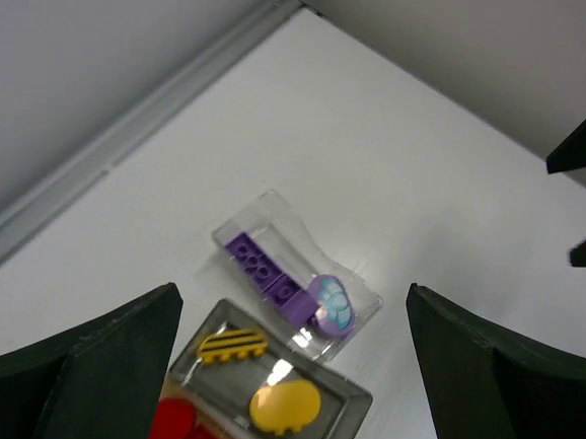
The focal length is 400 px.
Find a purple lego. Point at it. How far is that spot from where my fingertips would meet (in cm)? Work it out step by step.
Where the fingertips would meet: pixel (292, 293), depth ≈ 14.9 cm
Purple lego: pixel (293, 301), depth ≈ 38.2 cm
Ahead = object depth - fingertip depth = 38.2 - 14.9 = 23.3 cm
Right of the fingertips ≈ -0.9 cm
Down from the fingertips ≈ 3.7 cm
Total distance = √(ahead² + right² + down²) = √(23.3² + (-0.9)² + 3.7²) = 23.6 cm
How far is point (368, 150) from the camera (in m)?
0.519
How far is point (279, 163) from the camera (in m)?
0.490
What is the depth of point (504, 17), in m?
0.502
